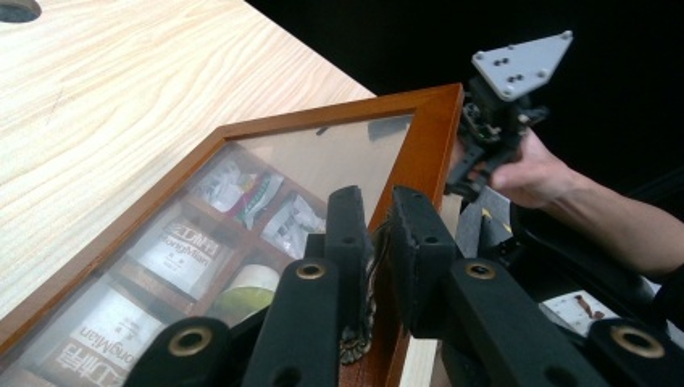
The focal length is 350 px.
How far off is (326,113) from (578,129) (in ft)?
3.717

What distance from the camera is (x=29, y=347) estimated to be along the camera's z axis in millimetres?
173

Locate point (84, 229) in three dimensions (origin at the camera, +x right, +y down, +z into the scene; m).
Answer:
(-0.188, 0.027, 0.254)

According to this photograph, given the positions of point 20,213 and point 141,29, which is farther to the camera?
point 141,29

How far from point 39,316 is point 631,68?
4.050 feet

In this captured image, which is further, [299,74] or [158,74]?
[299,74]

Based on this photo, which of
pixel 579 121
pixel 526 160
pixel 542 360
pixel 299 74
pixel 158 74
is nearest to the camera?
pixel 542 360

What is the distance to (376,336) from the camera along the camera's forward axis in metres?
0.093

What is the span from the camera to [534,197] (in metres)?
0.370

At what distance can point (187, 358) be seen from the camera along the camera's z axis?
5.4 centimetres

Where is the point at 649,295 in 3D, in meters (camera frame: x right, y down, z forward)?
(0.399, 0.134, 0.448)

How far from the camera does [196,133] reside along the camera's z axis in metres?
0.347

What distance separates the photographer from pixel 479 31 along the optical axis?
897mm

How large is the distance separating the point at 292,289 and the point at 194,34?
1.466 feet

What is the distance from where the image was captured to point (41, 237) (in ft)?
0.784

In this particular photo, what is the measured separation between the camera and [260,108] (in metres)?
0.410

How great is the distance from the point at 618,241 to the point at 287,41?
0.511 m
